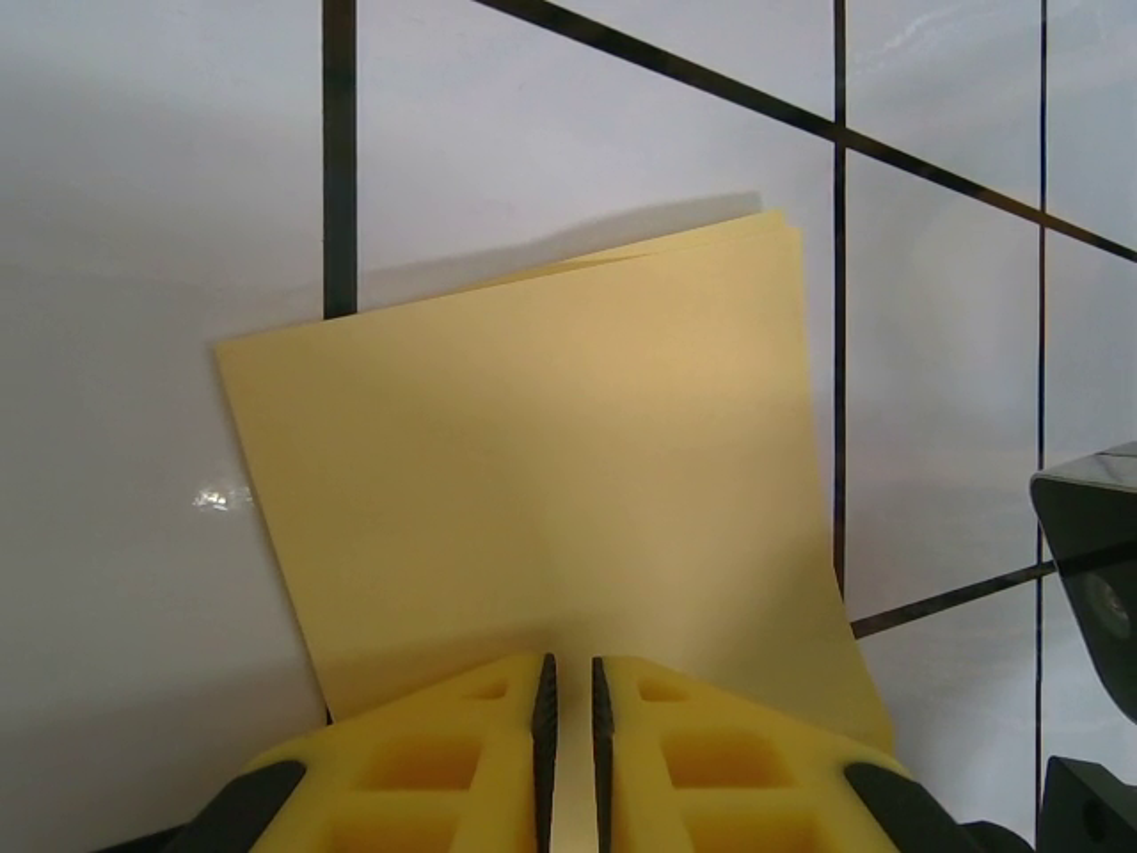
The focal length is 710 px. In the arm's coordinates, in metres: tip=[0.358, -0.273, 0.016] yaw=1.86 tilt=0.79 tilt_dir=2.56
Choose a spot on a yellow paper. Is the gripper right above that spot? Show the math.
Yellow paper: at (562, 461)
Going straight down, the gripper lands at: (544, 672)
Error right in the picture ≈ 0.003 m
Error up in the picture ≈ 0.030 m
Picture right, in the arm's axes = (cos(yaw), sin(yaw)) = (cos(1.86), sin(1.86)) = (-0.285, 0.958)
Picture up, in the arm's axes = (-sin(yaw), cos(yaw)) = (-0.958, -0.285)
Move = error right × picture right + error up × picture up = 0.003 × (-0.285, 0.958) + 0.030 × (-0.958, -0.285) = (-0.030, -0.006) m
Goal = tip + move = (0.358, -0.273) + (-0.030, -0.006) = (0.328, -0.279) m
Length of the move = √((-0.030)² + (-0.006)²) = 0.031 m
Lined up (within 0.02 m)? 0.031 ≥ 0.02, so no
